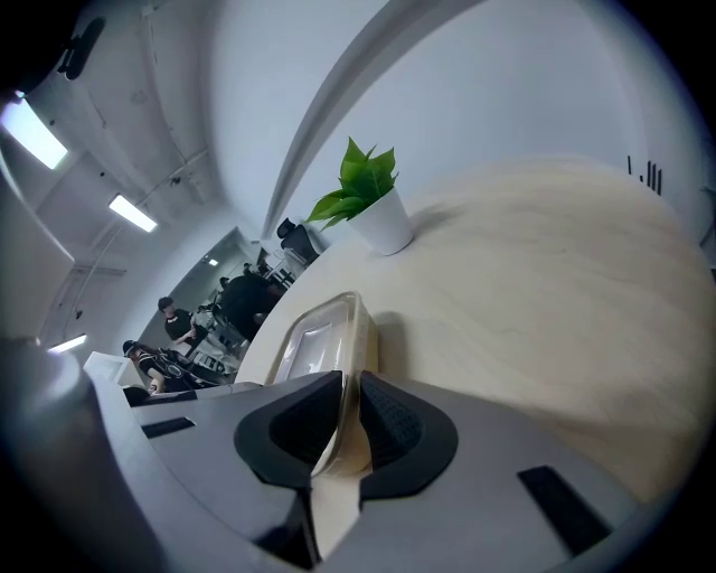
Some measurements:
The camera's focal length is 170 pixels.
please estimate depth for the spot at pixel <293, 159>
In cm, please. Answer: ~128.7cm
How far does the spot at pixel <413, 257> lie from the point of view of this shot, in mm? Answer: ~254mm
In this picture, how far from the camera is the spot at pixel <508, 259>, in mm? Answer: ~134mm
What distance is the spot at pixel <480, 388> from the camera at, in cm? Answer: ~8.4cm
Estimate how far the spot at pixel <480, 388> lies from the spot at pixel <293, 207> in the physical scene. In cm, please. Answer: ~238.5cm
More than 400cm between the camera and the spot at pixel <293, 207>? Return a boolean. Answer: false
